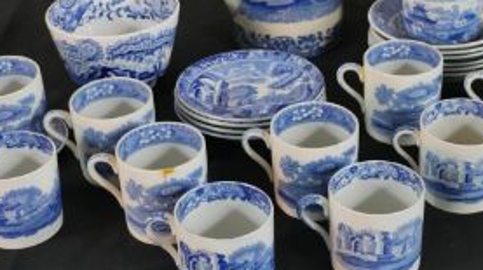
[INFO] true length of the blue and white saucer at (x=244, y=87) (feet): 0.4
